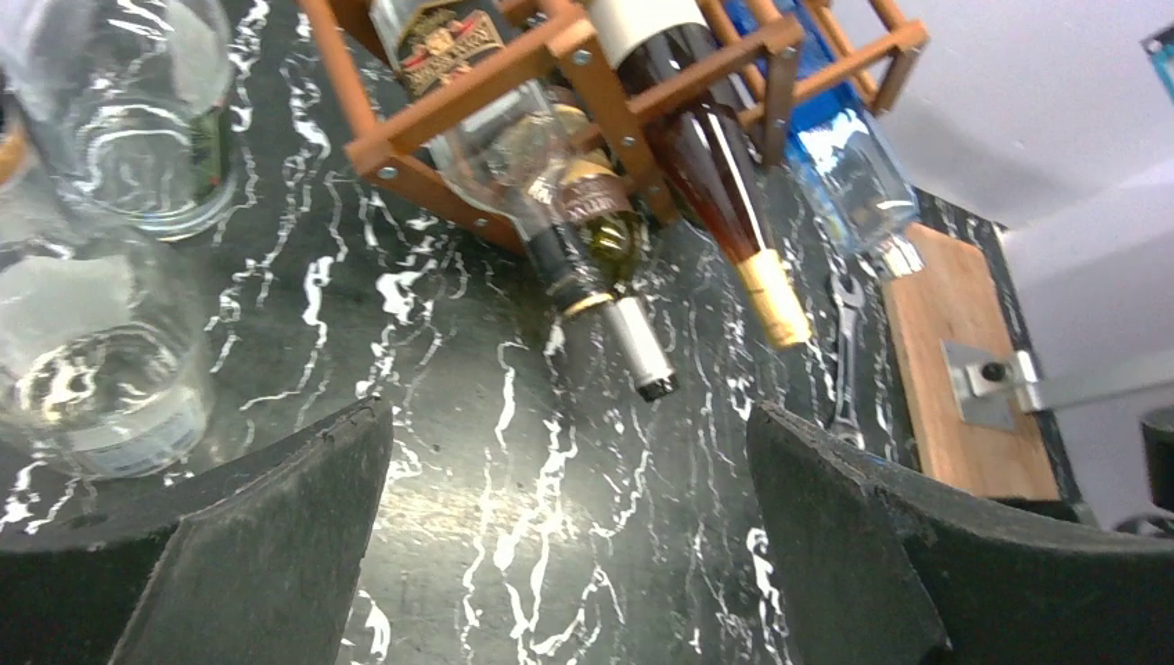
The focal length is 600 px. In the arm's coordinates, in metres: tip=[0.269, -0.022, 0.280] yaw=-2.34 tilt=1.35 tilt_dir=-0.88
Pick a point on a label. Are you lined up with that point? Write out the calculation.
Label: pixel (446, 42)
Where the gripper would land, going straight down: (372, 534)
Offset right in the image: about -0.026 m (measured parallel to the ground, though from here the point appears right of the landing spot)
Offset up in the image: about 0.222 m
Image right, in the arm's axes = (cos(yaw), sin(yaw)) = (cos(-2.34), sin(-2.34)) = (-0.696, -0.718)
Image up, in the arm's axes = (-sin(yaw), cos(yaw)) = (0.718, -0.696)
Move = offset right * image right + offset up * image up = -0.026 * (-0.696, -0.718) + 0.222 * (0.718, -0.696) = (0.177, -0.136) m
Goal = tip + move = (0.269, -0.022) + (0.177, -0.136) = (0.446, -0.158) m
Distance to move = sqrt(0.177^2 + (-0.136)^2) = 0.223 m
Lined up (within 0.02 m)? 0.223 >= 0.02, so no
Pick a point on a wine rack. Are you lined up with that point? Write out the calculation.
Wine rack: pixel (555, 45)
Where the gripper would land, going straight down: (372, 534)
Offset right in the image: about 0.009 m
Offset up in the image: about 0.175 m
Image right, in the arm's axes = (cos(yaw), sin(yaw)) = (cos(-2.34), sin(-2.34)) = (-0.696, -0.718)
Image up, in the arm's axes = (-sin(yaw), cos(yaw)) = (0.718, -0.696)
Move = offset right * image right + offset up * image up = 0.009 * (-0.696, -0.718) + 0.175 * (0.718, -0.696) = (0.119, -0.128) m
Goal = tip + move = (0.269, -0.022) + (0.119, -0.128) = (0.388, -0.150) m
Distance to move = sqrt(0.119^2 + (-0.128)^2) = 0.175 m
Lined up (within 0.02 m)? 0.175 >= 0.02, so no
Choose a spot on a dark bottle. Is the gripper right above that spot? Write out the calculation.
Dark bottle: pixel (654, 33)
Where the gripper would land, going straight down: (372, 534)
Offset right in the image: about 0.102 m
Offset up in the image: about 0.296 m
Image right, in the arm's axes = (cos(yaw), sin(yaw)) = (cos(-2.34), sin(-2.34)) = (-0.696, -0.718)
Image up, in the arm's axes = (-sin(yaw), cos(yaw)) = (0.718, -0.696)
Move = offset right * image right + offset up * image up = 0.102 * (-0.696, -0.718) + 0.296 * (0.718, -0.696) = (0.142, -0.279) m
Goal = tip + move = (0.269, -0.022) + (0.142, -0.279) = (0.411, -0.301) m
Distance to move = sqrt(0.142^2 + (-0.279)^2) = 0.313 m
Lined up (within 0.02 m)? 0.313 >= 0.02, so no
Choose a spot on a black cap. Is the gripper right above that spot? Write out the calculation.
Black cap: pixel (662, 387)
Where the gripper would land, going straight down: (372, 534)
Offset right in the image: about 0.154 m
Offset up in the image: about 0.090 m
Image right, in the arm's axes = (cos(yaw), sin(yaw)) = (cos(-2.34), sin(-2.34)) = (-0.696, -0.718)
Image up, in the arm's axes = (-sin(yaw), cos(yaw)) = (0.718, -0.696)
Move = offset right * image right + offset up * image up = 0.154 * (-0.696, -0.718) + 0.090 * (0.718, -0.696) = (-0.043, -0.173) m
Goal = tip + move = (0.269, -0.022) + (-0.043, -0.173) = (0.226, -0.195) m
Distance to move = sqrt((-0.043)^2 + (-0.173)^2) = 0.178 m
Lined up (within 0.02 m)? 0.178 >= 0.02, so no
